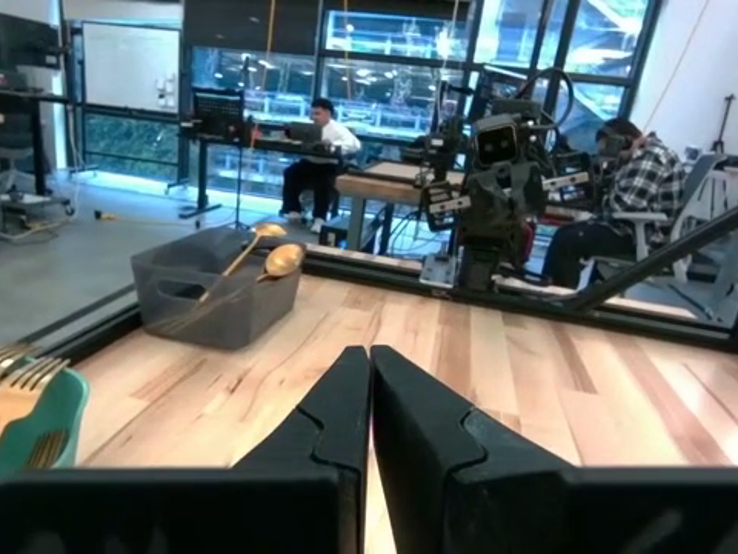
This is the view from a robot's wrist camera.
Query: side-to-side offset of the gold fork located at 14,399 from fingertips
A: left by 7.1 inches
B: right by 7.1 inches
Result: A
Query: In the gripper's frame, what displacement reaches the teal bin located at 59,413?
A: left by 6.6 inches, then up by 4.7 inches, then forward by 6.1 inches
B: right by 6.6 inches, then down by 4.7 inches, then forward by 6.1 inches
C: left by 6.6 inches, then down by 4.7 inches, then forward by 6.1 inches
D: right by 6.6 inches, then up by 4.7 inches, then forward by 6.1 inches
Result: C
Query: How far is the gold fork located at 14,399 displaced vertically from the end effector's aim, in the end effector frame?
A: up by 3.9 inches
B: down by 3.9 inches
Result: B
